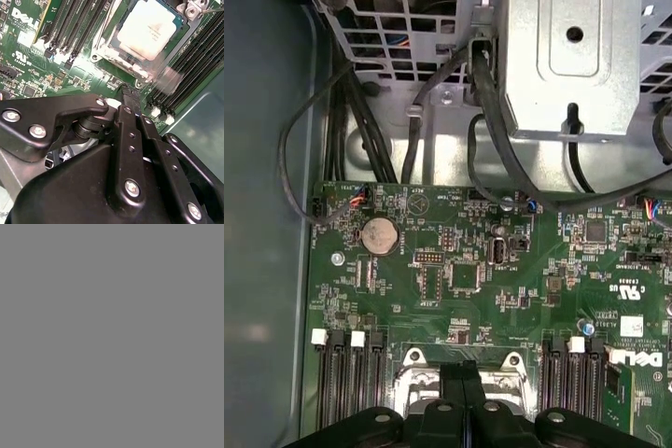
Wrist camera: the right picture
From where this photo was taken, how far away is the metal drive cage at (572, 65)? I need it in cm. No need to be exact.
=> 13 cm
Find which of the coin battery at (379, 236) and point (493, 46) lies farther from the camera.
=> the coin battery at (379, 236)
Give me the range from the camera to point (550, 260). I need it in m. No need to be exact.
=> 0.21 m
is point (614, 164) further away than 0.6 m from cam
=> no
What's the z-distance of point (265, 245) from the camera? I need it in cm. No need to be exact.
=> 16 cm
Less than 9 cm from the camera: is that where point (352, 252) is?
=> no
